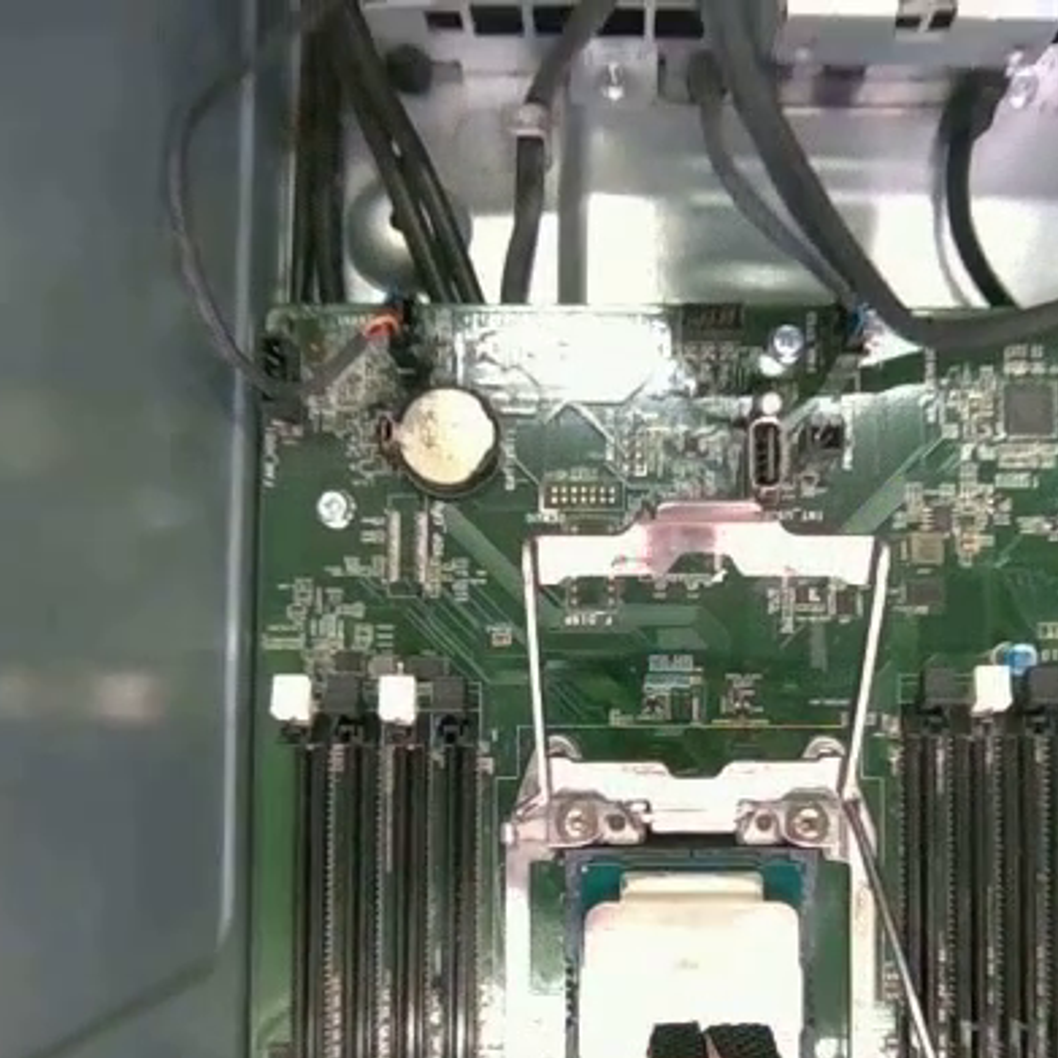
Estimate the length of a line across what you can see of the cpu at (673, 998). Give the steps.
Actual size ≈ 4.5 cm
Edges: (577, 998), (805, 998)
Apparent size = 805 - 577 = 228 px
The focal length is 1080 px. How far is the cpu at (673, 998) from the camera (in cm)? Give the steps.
Depth = focal length * actual size / apparent size = 1080 * 4.5 / 228 = 21.3 cm
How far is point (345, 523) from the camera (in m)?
0.224
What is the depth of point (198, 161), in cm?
19.8
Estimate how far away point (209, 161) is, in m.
0.204
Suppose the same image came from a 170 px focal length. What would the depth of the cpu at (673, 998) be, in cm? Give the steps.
Depth = focal length * actual size / apparent size = 170 * 4.5 / 228 = 3.4 cm
